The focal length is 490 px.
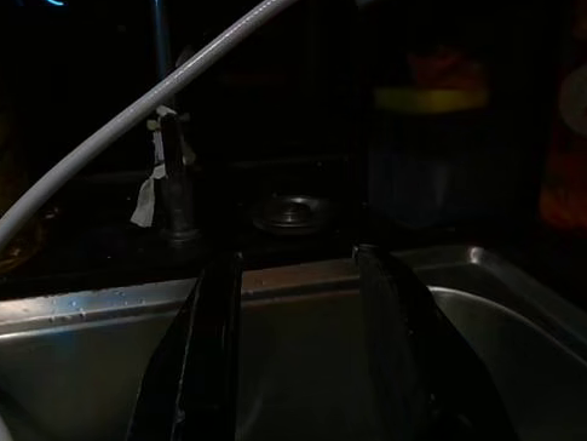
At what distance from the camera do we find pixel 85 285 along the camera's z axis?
36.2 cm

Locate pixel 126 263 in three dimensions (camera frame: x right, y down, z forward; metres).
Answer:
(-0.131, 0.034, 0.380)

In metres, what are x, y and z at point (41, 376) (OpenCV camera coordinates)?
(-0.168, 0.104, 0.323)

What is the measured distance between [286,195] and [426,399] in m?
0.435

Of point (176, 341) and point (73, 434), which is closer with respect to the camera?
point (176, 341)

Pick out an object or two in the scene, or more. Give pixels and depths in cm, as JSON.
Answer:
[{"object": "faucet", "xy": [161, 30], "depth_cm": 35.3}]

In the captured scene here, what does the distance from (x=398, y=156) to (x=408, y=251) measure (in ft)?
0.294

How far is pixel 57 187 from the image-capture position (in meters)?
0.307

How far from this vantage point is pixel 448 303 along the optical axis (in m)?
0.376

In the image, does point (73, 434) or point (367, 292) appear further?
point (73, 434)

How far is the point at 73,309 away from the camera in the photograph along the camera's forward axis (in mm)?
347

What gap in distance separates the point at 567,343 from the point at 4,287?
1.272ft

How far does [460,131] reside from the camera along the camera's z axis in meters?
0.431

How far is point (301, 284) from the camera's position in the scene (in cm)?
36.9

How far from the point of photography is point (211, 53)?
0.292 m

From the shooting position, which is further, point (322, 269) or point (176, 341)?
point (322, 269)

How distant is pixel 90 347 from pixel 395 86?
331mm

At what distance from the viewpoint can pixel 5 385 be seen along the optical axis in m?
0.314
